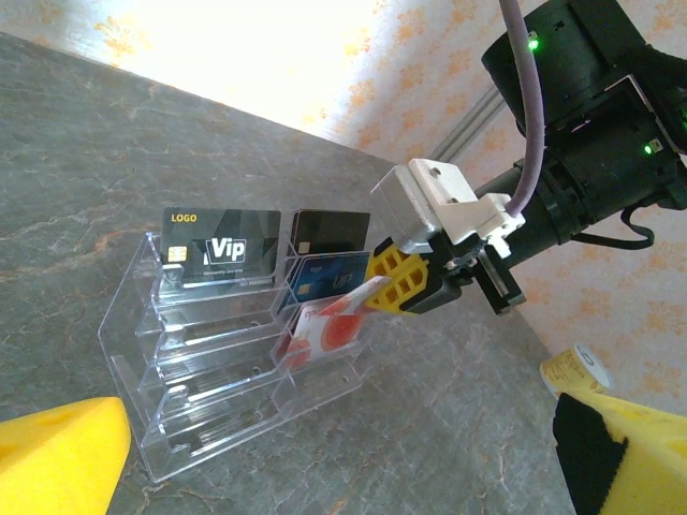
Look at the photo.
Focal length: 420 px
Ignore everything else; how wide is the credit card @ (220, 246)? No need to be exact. Somewhere near 4 centimetres.
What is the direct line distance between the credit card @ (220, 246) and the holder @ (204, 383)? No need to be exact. About 8 centimetres, straight-line.
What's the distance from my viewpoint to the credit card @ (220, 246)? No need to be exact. Roughly 26 centimetres.
